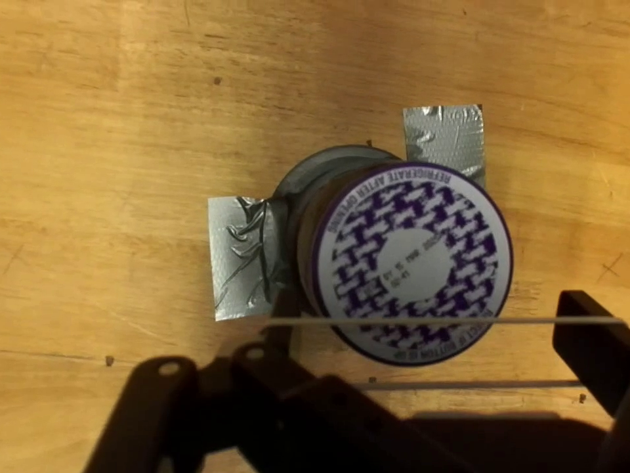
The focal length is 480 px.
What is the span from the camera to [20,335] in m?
0.276

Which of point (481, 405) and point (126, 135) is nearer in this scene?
point (126, 135)

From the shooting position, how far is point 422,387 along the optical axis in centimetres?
29.2

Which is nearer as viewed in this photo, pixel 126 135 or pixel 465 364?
pixel 126 135

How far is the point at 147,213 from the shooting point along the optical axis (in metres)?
0.275

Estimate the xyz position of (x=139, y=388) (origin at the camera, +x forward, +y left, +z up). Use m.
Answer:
(0.101, 0.036, -0.031)

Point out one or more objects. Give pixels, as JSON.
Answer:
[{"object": "thin pale rubber band", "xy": [531, 321]}]

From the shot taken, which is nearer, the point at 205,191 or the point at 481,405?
the point at 205,191

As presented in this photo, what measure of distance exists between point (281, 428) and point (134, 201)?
0.685 feet

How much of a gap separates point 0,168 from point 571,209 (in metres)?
0.329

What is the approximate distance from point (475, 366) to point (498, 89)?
169 mm

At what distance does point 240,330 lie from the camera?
0.283 meters

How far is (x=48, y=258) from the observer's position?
274 millimetres

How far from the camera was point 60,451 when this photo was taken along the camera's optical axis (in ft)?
0.928

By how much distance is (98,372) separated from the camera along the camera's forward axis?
28.1 centimetres

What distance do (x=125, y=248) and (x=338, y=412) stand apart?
0.728ft

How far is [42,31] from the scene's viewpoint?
0.264 metres

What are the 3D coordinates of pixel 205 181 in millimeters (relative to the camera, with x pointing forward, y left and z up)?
(275, 62, 31)
